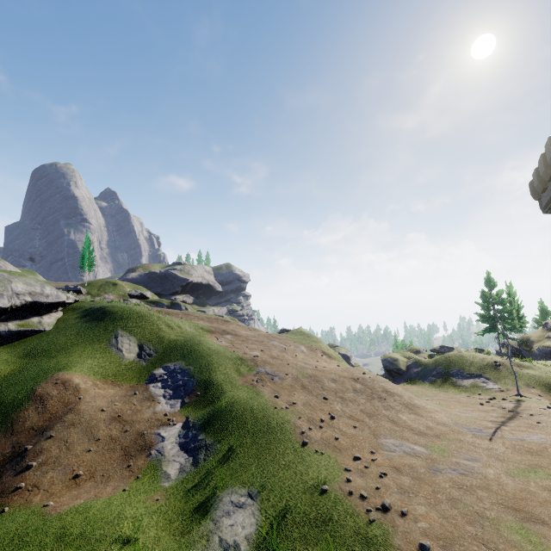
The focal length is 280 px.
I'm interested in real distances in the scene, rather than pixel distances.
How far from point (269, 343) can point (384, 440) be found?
16.0 metres

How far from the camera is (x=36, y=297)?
25.3 metres

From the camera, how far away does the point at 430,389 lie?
27047 millimetres

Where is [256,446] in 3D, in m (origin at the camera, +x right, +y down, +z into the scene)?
(-0.91, 8.03, 12.95)

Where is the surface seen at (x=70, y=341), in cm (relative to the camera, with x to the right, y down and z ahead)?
(-1703, 546, 2284)

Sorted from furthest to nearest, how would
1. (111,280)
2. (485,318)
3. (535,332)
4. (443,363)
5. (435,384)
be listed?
(111,280) → (535,332) → (485,318) → (443,363) → (435,384)

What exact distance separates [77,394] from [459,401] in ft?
89.3

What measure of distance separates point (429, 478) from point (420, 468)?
2.21 feet

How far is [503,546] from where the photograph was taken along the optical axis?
7289mm

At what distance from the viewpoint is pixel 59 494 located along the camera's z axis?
440 inches

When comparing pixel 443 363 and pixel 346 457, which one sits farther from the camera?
pixel 443 363

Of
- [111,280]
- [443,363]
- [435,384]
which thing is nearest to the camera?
[435,384]

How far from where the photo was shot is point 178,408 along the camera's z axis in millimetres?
17141

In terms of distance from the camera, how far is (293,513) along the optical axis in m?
9.46

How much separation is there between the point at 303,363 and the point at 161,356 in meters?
12.0

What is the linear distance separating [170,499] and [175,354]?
13588 millimetres

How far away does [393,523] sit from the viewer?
328 inches

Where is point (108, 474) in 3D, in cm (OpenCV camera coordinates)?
(-751, 899, 1242)

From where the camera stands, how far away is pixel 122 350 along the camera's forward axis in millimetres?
23203

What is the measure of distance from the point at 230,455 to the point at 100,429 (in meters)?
7.73

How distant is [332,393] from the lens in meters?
17.8

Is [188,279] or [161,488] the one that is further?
[188,279]

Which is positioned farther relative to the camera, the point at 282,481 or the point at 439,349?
the point at 439,349
